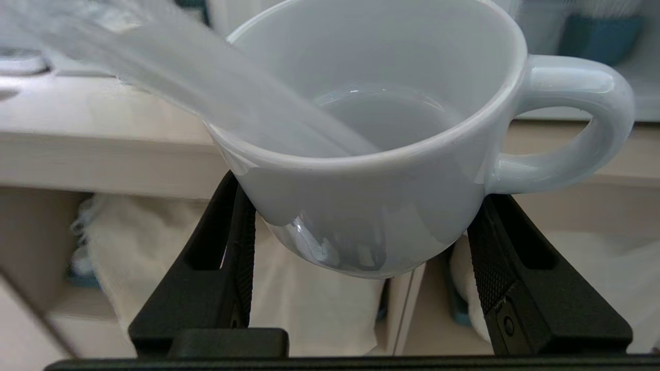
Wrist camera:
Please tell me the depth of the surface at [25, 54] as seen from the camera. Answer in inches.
27.1 in

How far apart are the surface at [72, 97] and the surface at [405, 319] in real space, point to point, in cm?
72.0 cm

